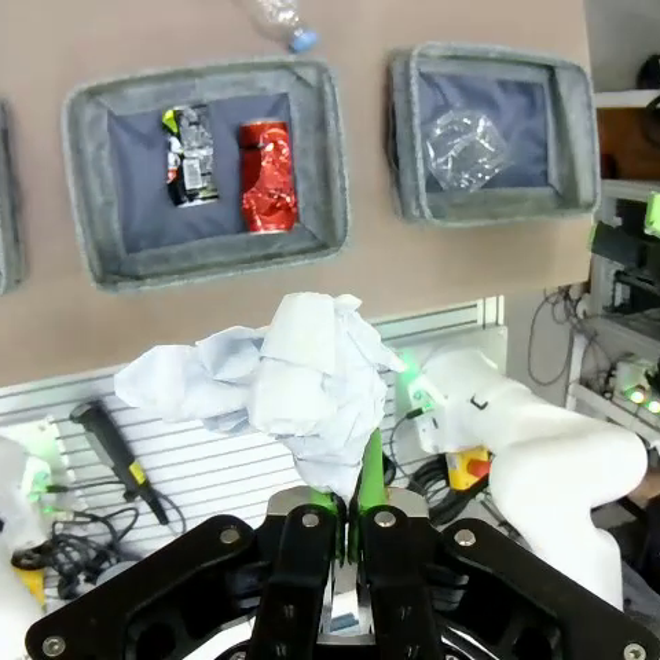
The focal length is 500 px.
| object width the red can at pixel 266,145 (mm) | 56 |
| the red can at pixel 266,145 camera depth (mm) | 504 |
